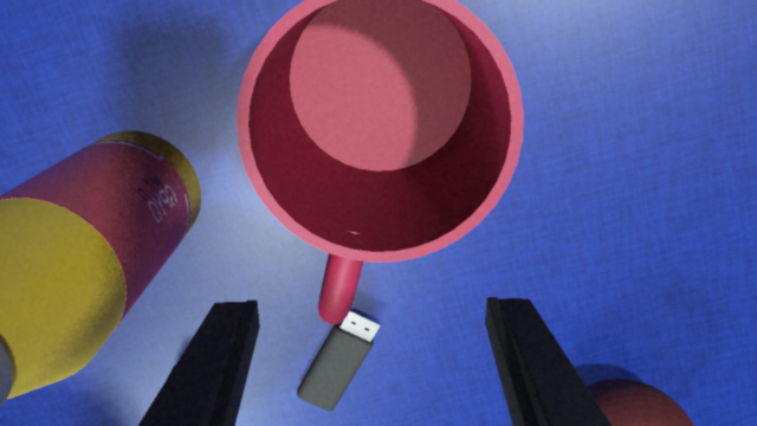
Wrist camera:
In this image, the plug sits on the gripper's left.
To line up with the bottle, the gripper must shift left.
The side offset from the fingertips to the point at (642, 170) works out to ten centimetres right.
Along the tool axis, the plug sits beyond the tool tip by ten centimetres.
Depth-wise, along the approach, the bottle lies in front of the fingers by three centimetres.
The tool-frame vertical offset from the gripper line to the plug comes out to nine centimetres down.
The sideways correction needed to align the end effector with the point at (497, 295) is five centimetres right.
